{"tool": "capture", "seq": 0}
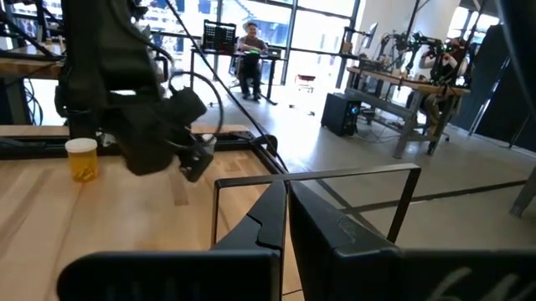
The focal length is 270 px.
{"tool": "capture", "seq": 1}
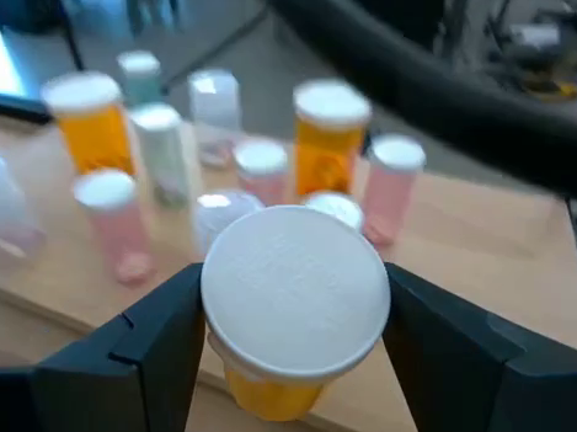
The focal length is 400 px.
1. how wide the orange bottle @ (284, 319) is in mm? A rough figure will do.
Roughly 45 mm.
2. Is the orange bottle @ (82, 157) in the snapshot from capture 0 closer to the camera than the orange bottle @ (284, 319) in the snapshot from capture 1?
No.
